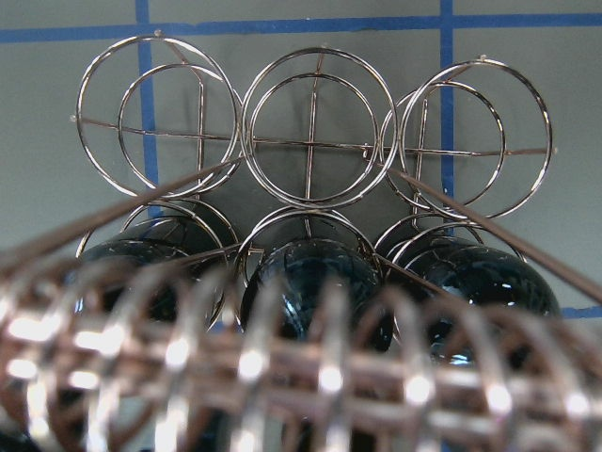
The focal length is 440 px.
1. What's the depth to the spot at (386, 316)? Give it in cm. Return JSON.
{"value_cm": 19.6}
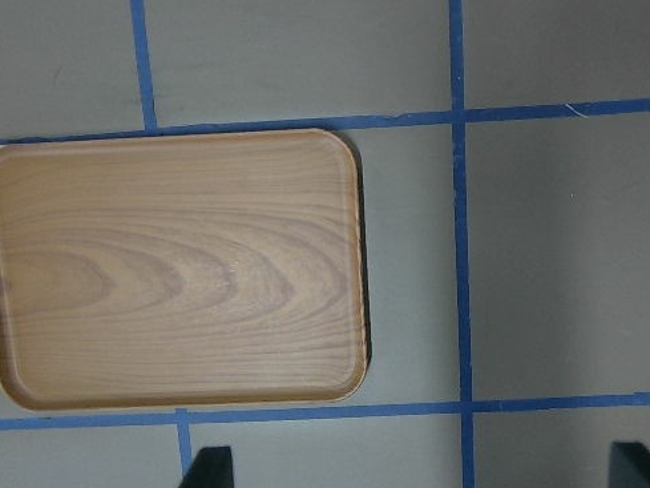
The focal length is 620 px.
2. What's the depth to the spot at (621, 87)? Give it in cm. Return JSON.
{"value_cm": 45.6}
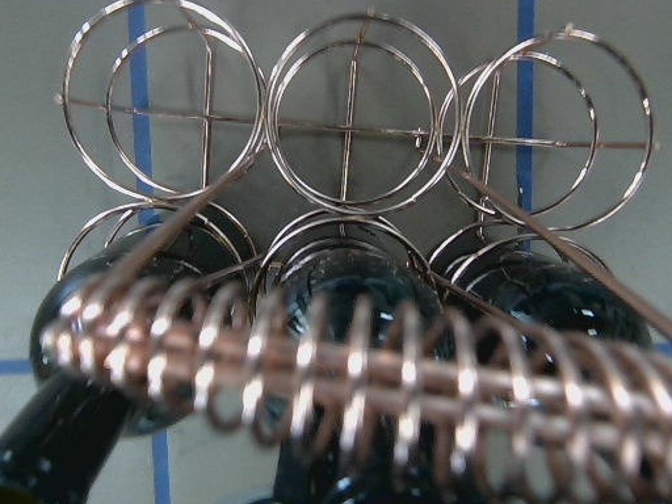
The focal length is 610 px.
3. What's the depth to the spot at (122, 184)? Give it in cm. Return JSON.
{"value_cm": 37.4}
